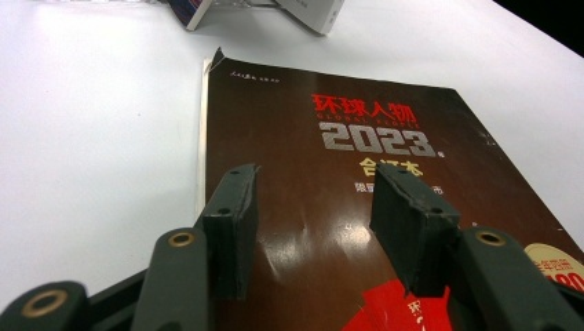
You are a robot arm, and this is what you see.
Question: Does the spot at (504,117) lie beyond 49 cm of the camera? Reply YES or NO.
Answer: NO

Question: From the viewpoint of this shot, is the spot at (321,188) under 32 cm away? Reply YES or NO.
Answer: YES

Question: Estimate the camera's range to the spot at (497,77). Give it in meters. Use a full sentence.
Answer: The depth of the spot at (497,77) is 0.315 m.

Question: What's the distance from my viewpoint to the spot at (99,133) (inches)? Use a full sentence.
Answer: The camera is separated from the spot at (99,133) by 5.8 in.

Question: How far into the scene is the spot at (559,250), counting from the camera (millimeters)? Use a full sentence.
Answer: From where the picture was taken, the spot at (559,250) is about 167 mm away.

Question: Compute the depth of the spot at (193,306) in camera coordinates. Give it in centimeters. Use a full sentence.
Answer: The depth of the spot at (193,306) is 4.8 cm.

